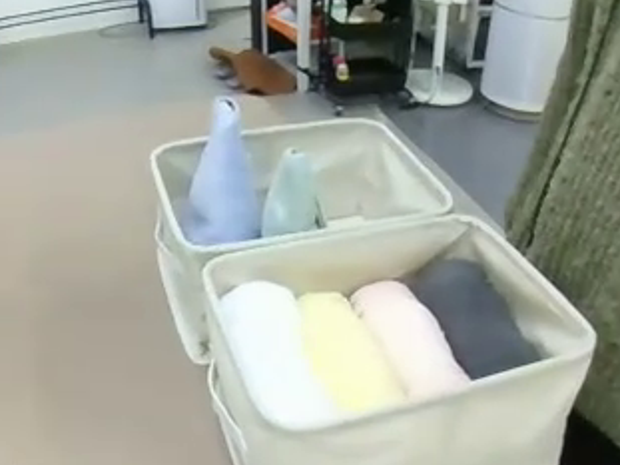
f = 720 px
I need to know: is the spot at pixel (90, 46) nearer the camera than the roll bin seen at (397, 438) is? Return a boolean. False
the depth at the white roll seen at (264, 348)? 564 millimetres
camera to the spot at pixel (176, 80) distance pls 3554 millimetres
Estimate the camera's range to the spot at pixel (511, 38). 3221 millimetres
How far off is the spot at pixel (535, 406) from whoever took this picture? 537 millimetres
